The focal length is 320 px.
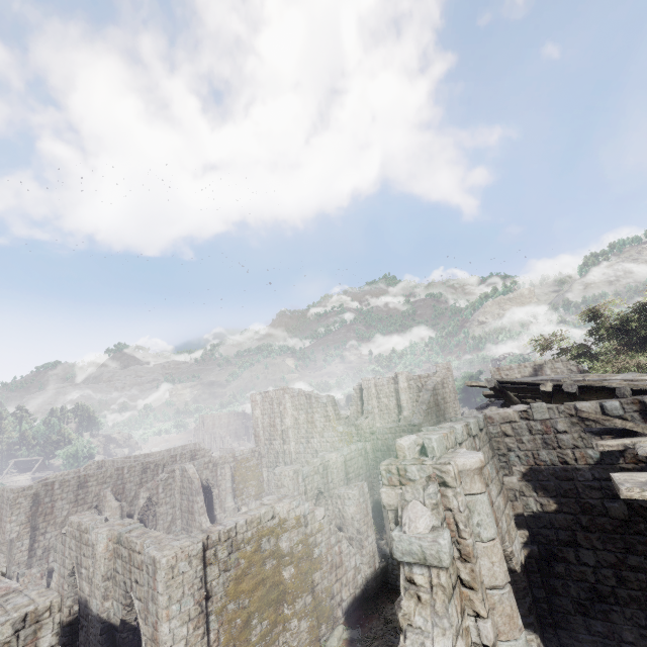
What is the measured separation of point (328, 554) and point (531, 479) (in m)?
10.2

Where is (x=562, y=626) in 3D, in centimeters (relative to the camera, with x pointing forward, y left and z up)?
(873, -646, -817)

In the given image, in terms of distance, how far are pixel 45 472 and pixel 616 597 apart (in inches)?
3584

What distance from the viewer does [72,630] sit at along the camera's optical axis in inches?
605

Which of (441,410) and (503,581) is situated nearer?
(503,581)

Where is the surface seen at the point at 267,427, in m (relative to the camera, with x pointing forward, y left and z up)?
(36.81, 6.38, -11.79)

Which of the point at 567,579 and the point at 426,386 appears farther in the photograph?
the point at 426,386

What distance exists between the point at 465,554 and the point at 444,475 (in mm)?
1142

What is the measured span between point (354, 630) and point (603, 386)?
46.0 ft

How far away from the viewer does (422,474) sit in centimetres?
544

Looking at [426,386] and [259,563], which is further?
[426,386]

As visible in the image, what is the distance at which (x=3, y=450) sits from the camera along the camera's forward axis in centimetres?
7694

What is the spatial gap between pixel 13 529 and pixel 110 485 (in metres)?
6.31

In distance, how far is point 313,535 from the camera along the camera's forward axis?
1459 centimetres

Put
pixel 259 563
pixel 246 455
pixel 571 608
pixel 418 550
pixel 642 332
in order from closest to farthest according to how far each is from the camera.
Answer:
1. pixel 418 550
2. pixel 571 608
3. pixel 259 563
4. pixel 642 332
5. pixel 246 455

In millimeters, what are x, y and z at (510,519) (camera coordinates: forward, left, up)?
(8867, -5112, -5362)

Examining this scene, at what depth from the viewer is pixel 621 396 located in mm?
8867

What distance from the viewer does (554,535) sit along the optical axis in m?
8.99

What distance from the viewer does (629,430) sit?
23.3ft

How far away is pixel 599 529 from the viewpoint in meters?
8.46

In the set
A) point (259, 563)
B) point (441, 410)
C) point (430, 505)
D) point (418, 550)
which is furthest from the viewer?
point (441, 410)

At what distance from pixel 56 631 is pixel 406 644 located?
8.47 m

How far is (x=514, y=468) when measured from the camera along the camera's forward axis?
9.70 metres
